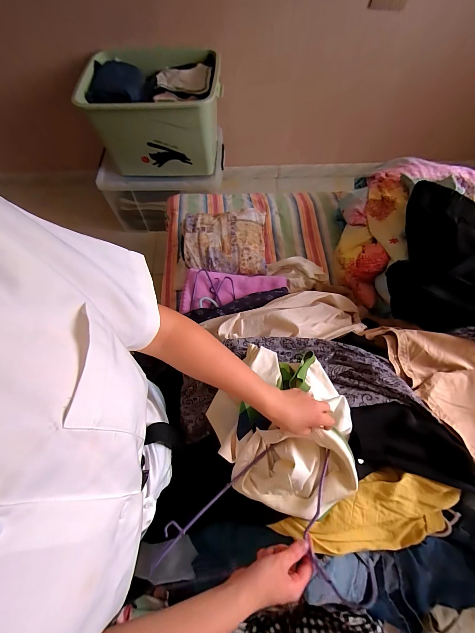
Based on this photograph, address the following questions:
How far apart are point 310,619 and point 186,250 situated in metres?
0.962

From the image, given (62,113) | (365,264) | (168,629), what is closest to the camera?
(168,629)

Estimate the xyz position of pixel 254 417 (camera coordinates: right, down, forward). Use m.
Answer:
(0.033, 0.201, 0.539)

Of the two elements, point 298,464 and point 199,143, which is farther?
point 199,143

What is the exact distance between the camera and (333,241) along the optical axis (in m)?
1.052

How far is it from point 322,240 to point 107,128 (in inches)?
41.22

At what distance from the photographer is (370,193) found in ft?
3.035

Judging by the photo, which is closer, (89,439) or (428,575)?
(89,439)

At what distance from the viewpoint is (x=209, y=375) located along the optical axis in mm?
405

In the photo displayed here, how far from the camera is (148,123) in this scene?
1.141 m

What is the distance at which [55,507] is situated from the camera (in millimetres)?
180

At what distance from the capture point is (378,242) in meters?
0.860

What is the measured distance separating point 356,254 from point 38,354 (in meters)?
0.904

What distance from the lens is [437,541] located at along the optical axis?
1.735ft

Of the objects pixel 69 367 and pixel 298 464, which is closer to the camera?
pixel 69 367

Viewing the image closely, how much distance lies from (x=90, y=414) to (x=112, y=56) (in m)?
1.661

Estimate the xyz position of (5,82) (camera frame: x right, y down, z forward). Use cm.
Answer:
(-94.0, -94.6, 109.8)

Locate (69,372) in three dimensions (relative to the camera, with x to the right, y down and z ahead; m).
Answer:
(-0.127, 0.042, 0.205)

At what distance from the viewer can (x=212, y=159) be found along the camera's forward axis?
1.309 metres

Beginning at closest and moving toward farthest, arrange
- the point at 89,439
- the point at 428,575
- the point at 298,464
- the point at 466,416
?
the point at 89,439
the point at 298,464
the point at 428,575
the point at 466,416

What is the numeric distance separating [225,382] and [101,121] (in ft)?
4.319

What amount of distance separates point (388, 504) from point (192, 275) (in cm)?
73.5

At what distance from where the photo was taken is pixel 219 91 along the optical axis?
119.6cm
